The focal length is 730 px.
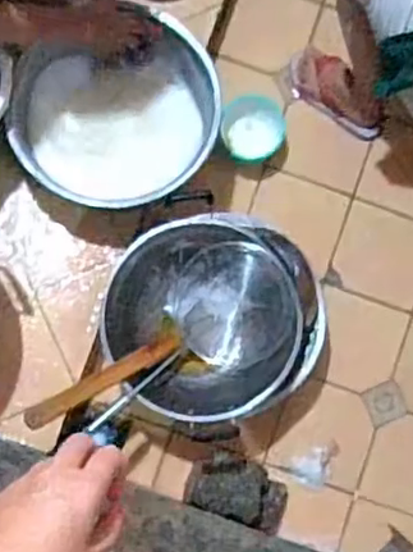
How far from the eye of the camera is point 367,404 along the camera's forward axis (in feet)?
5.102

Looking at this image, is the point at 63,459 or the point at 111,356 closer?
the point at 63,459

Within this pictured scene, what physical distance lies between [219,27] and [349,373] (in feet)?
2.682

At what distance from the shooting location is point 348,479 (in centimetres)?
150.0

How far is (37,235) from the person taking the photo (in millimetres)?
1461

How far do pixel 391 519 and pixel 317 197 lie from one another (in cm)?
71.3

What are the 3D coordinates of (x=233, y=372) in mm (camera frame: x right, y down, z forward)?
(52, 188, 1420)

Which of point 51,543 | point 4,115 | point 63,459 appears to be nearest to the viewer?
point 51,543

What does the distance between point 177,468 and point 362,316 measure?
515mm

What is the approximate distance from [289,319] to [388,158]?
1.729 ft

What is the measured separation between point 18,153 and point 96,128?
200 mm

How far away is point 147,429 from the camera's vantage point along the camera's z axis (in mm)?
1479

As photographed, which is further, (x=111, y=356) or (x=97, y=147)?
(x=97, y=147)

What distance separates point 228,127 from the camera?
1.651m

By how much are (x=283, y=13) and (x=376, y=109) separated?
0.405 m

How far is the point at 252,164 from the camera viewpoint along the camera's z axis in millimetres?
1664

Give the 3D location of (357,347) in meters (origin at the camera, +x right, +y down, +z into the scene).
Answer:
(0.325, 0.155, 1.578)

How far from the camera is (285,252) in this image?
1.374 metres

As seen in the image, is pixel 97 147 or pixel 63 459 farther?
pixel 97 147

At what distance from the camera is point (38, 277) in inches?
57.43

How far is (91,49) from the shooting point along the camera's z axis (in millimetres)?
1547

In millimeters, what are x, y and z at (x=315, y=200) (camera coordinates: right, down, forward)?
(241, -164, 1667)

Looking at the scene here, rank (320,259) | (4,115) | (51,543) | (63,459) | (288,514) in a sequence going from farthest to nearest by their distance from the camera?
1. (320,259)
2. (288,514)
3. (4,115)
4. (63,459)
5. (51,543)
